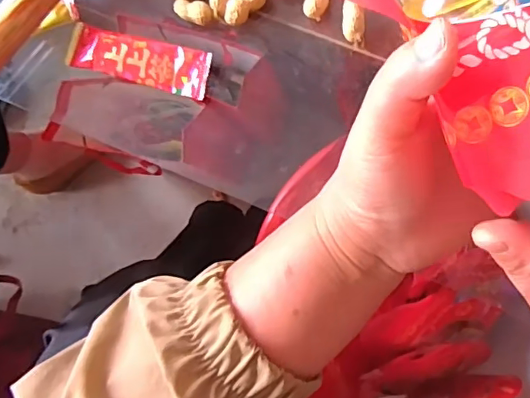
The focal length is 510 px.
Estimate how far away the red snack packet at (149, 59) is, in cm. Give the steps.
Endpoints: (74, 41), (208, 79)
Actual span ≈ 10.1 cm
Span in pixels = √((208 - 74)² + (79 - 41)²) = 139 px
Distance from the camera = focal length × actual span / span in pixels = 510 × 10.1 / 139 = 37.1 cm
